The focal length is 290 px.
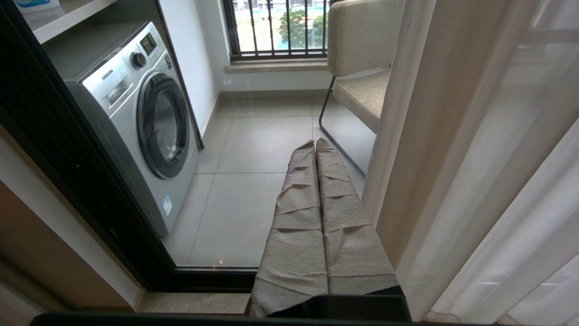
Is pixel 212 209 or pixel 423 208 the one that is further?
pixel 212 209

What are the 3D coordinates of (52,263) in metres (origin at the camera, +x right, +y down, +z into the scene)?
(-0.722, 0.280, 0.861)

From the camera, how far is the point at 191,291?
1.175m

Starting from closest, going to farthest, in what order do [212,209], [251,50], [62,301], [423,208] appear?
[423,208], [62,301], [212,209], [251,50]

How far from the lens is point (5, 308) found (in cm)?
81.2

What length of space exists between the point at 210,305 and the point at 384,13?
5.446 feet

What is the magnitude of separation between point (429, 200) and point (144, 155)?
0.996 metres

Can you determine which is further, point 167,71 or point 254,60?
point 254,60

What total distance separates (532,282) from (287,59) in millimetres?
1839

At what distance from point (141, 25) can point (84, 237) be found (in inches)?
33.32

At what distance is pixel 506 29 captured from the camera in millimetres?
329

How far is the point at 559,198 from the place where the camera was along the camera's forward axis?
0.528m

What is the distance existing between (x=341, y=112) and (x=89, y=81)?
1.472m

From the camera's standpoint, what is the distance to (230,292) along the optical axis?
3.819 ft

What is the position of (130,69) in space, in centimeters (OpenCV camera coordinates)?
(-59.1, -36.3, 104.1)

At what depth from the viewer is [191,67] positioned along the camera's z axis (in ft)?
5.333

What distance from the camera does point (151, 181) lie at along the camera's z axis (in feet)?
3.804

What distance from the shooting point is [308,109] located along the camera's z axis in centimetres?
206.3

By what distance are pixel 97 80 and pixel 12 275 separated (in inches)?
25.21

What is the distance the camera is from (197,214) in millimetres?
1474

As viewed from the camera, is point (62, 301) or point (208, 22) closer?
point (62, 301)

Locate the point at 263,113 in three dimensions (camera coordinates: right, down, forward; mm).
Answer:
(-206, -386, 2043)

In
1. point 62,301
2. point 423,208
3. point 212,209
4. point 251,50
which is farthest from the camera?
point 251,50
